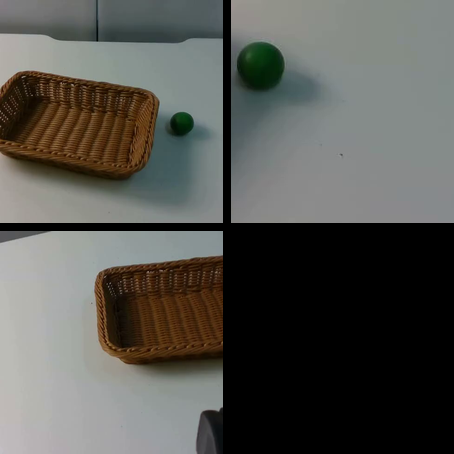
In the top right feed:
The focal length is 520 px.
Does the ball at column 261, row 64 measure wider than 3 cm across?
Yes.
